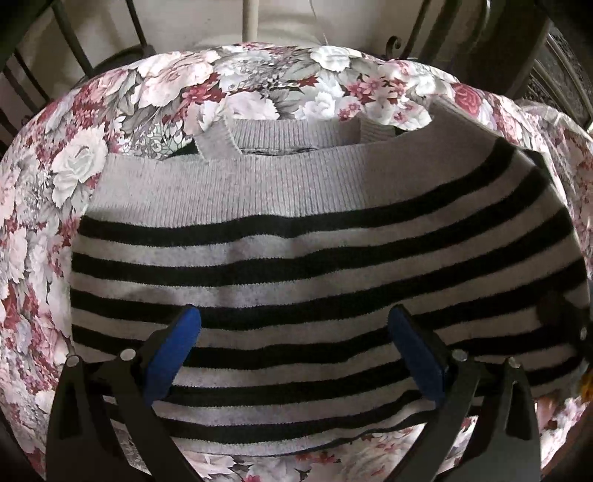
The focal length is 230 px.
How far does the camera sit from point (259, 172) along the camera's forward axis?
159 millimetres

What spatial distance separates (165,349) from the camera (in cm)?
7.2

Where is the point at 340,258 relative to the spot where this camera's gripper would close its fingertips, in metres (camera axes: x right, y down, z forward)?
(0.030, -0.025, 0.010)

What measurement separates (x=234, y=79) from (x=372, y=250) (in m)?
0.197

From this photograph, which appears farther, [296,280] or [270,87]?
[270,87]

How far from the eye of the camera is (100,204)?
0.446 feet

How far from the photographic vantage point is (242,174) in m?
0.157

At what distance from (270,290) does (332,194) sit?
0.257ft

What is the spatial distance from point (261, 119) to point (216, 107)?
0.044m

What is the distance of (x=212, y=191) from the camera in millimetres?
153

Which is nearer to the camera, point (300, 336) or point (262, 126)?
point (300, 336)

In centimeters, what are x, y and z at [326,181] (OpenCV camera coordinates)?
(2.5, -4.5, 16.0)

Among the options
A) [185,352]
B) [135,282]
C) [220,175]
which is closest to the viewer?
[185,352]

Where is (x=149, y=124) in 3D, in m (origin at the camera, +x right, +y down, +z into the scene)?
(-0.132, -0.110, 0.159)

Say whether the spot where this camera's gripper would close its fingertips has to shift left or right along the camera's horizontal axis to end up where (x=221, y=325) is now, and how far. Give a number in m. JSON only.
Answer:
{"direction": "left", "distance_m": 0.044}

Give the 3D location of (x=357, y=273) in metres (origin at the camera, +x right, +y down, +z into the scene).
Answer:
(0.040, 0.019, 0.137)

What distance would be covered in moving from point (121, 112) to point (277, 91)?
16.5cm

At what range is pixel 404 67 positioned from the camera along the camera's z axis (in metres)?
0.171

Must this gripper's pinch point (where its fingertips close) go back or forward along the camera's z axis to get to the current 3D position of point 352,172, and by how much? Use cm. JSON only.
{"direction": "forward", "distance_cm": 2.9}

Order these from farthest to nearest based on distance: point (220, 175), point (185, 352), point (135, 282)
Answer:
point (220, 175) → point (135, 282) → point (185, 352)

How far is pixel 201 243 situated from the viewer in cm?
14.4

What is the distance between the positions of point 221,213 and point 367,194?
10.3cm

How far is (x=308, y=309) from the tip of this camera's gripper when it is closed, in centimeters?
1.1

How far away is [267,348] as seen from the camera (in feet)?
0.422

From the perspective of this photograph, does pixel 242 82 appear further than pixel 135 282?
Yes

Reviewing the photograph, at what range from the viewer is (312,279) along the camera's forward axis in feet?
0.453

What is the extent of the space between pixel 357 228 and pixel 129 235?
0.530 feet
